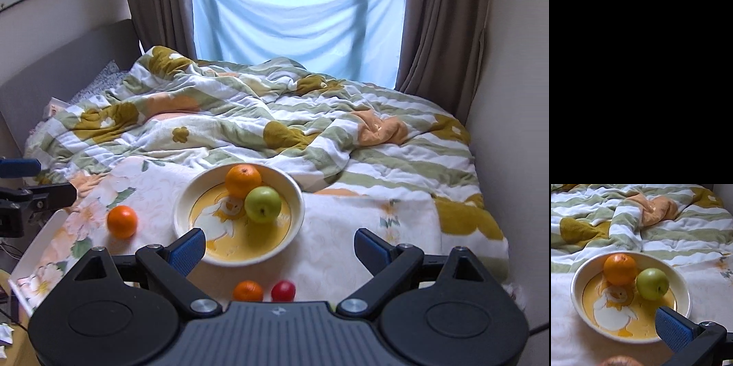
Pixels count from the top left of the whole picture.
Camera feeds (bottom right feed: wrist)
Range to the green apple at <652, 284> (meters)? Around 0.412 m.
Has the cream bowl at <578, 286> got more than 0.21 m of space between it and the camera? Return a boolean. true
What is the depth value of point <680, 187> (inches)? Its depth is about 50.0 in.
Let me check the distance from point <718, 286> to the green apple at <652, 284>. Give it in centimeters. I'd say 17.0 cm.
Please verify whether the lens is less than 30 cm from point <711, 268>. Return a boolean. false
